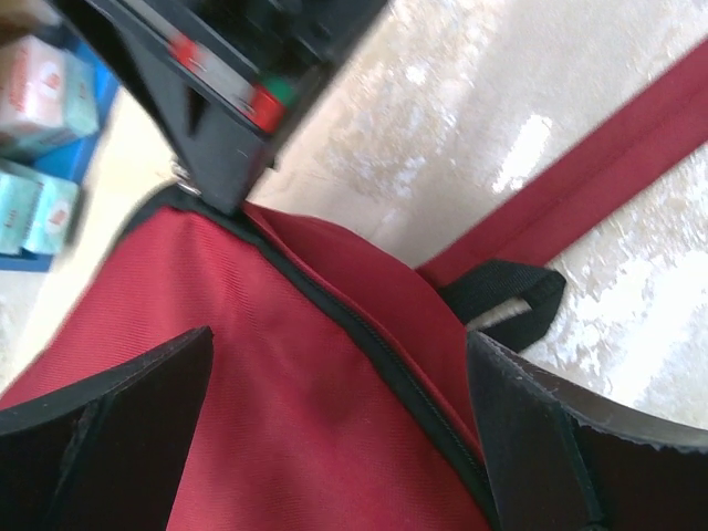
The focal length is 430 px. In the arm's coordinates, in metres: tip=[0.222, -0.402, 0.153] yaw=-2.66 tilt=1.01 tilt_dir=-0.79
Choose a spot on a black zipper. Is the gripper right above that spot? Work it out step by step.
Black zipper: pixel (387, 362)
Going straight down, the gripper lands at: (348, 338)
Offset right in the picture ≈ 0.012 m
Offset up in the picture ≈ -0.009 m
Picture right, in the arm's axes = (cos(yaw), sin(yaw)) = (cos(-2.66), sin(-2.66)) = (-0.886, -0.463)
Picture up, in the arm's axes = (-sin(yaw), cos(yaw)) = (0.463, -0.886)
Move = offset right · picture right + offset up · picture up = 0.012 · (-0.886, -0.463) + (-0.009) · (0.463, -0.886) = (-0.015, 0.002) m
Target = tip + move = (0.222, -0.402) + (-0.015, 0.002) = (0.207, -0.400) m
Length of the move = √((-0.015)² + 0.002²) = 0.015 m
Lined up (within 0.02 m)? 0.015 < 0.02, so yes
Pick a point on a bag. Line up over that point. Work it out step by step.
Bag: pixel (357, 412)
Going straight down, the gripper lands at: (348, 338)
Offset right in the picture ≈ 0.004 m
Offset up in the picture ≈ -0.026 m
Picture right, in the arm's axes = (cos(yaw), sin(yaw)) = (cos(-2.66), sin(-2.66)) = (-0.886, -0.463)
Picture up, in the arm's axes = (-sin(yaw), cos(yaw)) = (0.463, -0.886)
Move = offset right · picture right + offset up · picture up = 0.004 · (-0.886, -0.463) + (-0.026) · (0.463, -0.886) = (-0.016, 0.021) m
Target = tip + move = (0.222, -0.402) + (-0.016, 0.021) = (0.206, -0.381) m
Length of the move = √((-0.016)² + 0.021²) = 0.026 m
Lined up before moving (within 0.02 m)? 0.026 ≥ 0.02, so no
